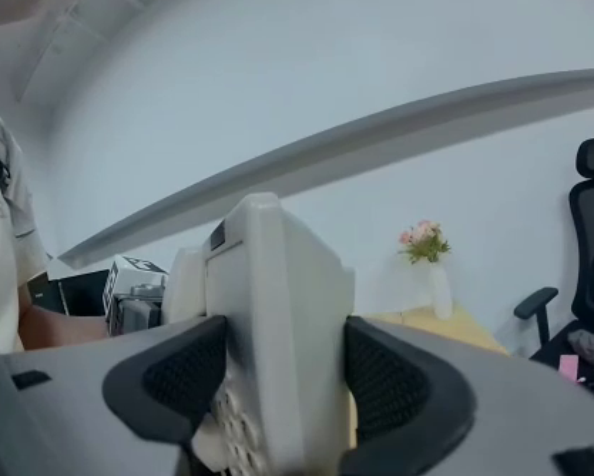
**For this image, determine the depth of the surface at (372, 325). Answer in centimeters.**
8 cm, roughly.

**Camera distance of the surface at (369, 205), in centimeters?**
Roughly 85 cm from the viewpoint.

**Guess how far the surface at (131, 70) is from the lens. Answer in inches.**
The camera is 39 in from the surface at (131, 70).

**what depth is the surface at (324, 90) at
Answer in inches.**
Roughly 27 in from the viewpoint.

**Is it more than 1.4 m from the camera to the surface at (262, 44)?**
nope

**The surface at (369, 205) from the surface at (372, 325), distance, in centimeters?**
Around 82 cm.

